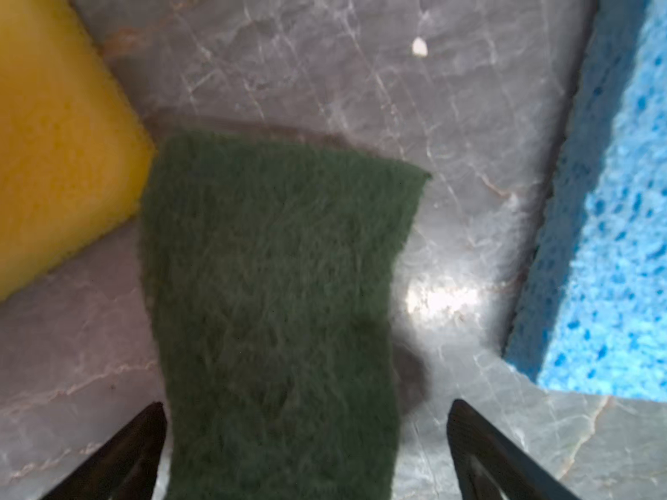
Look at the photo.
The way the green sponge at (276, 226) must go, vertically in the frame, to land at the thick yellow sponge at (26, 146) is up.
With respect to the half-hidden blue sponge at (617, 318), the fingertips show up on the left side of the frame.
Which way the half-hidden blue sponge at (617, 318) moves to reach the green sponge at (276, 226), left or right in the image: left.
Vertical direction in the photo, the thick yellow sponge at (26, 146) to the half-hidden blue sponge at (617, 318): down.
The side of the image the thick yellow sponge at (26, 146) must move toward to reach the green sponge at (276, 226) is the right.
